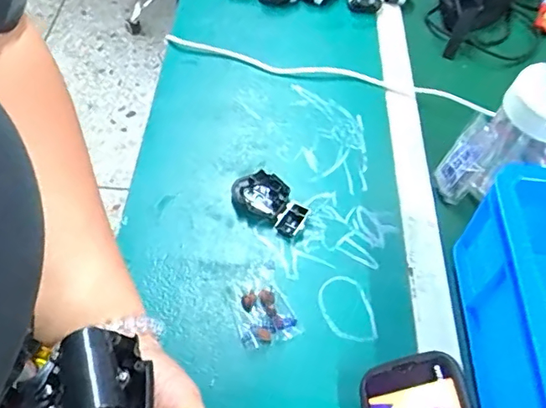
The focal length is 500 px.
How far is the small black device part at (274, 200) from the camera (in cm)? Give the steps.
Edge pixels: (232, 185), (306, 218)
Actual span ≈ 8.9 cm
Span in the image = sqrt((306 - 232)^2 + (218 - 185)^2) = 81 px
Distance from the camera = focal length * actual span / span in the image = 500 * 8.9 / 81 = 54.9 cm
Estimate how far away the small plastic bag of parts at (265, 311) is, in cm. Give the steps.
Edge pixels: (258, 281), (258, 348)
Actual span ≈ 6.4 cm
Span in the image = 348 - 281 = 67 px
Distance from the camera = focal length * actual span / span in the image = 500 * 6.4 / 67 = 47.8 cm
